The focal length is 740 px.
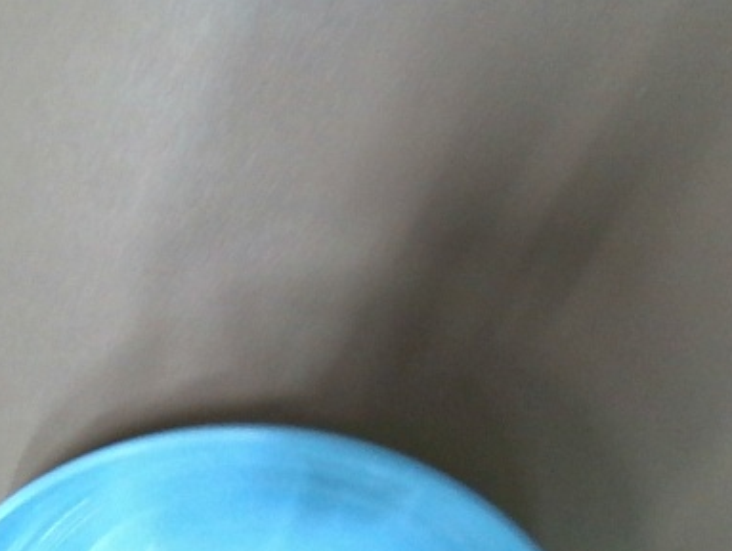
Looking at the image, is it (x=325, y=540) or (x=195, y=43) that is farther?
(x=325, y=540)

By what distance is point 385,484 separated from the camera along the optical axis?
19.4cm

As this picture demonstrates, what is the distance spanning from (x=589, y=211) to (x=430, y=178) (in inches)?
1.64

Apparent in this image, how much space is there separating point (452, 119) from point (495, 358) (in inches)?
2.49

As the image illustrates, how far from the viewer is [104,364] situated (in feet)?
0.65

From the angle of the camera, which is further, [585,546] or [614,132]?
[585,546]

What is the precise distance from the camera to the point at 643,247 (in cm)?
19.4

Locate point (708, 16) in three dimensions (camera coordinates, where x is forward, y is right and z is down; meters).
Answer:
(0.183, 0.081, -0.061)

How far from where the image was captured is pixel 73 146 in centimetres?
18.5

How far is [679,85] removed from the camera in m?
0.19

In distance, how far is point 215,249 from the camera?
19.1cm

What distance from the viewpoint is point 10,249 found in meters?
0.19

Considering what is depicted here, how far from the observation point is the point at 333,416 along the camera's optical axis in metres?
0.20

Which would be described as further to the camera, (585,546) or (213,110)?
(585,546)

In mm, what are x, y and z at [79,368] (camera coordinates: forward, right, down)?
(197, -77, 25)

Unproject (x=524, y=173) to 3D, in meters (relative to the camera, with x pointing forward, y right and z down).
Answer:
(0.189, 0.040, -0.025)

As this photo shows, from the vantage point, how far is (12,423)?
20.0 centimetres

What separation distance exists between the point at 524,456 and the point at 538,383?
0.071ft

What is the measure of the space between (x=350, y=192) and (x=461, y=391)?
2.41 inches

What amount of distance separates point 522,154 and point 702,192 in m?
0.05
